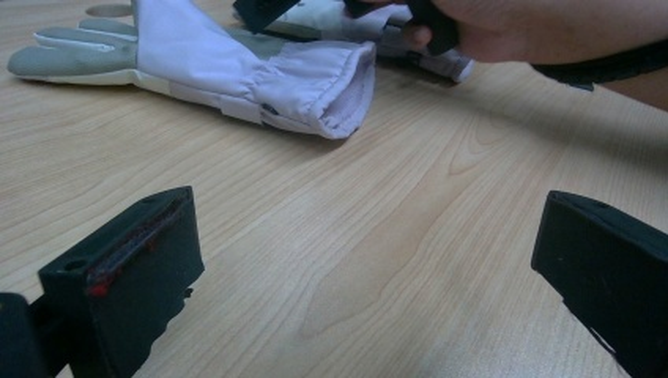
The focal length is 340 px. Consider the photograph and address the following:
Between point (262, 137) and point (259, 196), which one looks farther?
point (262, 137)

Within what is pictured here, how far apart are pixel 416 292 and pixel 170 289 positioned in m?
0.098

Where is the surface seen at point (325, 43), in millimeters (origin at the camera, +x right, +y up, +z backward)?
(-5, 97, -226)

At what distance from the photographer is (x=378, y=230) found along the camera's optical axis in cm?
16.4

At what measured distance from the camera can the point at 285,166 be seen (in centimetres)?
19.5

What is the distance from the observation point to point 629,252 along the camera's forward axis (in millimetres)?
65

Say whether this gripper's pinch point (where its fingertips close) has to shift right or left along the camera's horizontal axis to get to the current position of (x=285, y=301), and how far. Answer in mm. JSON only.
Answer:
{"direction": "left", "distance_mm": 29}

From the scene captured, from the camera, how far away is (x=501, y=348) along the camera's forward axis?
126 millimetres

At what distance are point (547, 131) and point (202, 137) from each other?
0.798 ft

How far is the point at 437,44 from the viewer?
0.240 metres

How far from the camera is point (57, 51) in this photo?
0.228 metres

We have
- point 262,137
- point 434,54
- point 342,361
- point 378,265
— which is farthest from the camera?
point 434,54

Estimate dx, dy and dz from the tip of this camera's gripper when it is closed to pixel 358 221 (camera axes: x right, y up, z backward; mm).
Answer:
(2, -10, -55)

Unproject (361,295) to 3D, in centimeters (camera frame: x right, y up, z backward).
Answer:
(1.2, -4.3, -13.8)

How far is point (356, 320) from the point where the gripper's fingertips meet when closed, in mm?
46

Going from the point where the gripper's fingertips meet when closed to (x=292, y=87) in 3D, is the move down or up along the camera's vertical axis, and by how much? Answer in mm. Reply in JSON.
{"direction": "up", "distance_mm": 64}

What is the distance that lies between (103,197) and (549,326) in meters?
0.205

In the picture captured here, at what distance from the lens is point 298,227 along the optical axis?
161 mm

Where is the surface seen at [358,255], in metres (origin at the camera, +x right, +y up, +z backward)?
(0.012, -0.030, -0.152)

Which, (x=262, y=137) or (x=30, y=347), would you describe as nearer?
(x=30, y=347)

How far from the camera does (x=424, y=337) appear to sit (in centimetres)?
12.6

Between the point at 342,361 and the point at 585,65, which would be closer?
the point at 342,361

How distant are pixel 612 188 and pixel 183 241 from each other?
0.243 m

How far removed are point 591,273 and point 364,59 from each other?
7.14 inches

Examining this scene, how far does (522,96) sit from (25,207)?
343mm

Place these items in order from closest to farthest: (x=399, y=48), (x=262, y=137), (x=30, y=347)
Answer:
1. (x=30, y=347)
2. (x=262, y=137)
3. (x=399, y=48)

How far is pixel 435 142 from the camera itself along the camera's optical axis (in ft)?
0.749
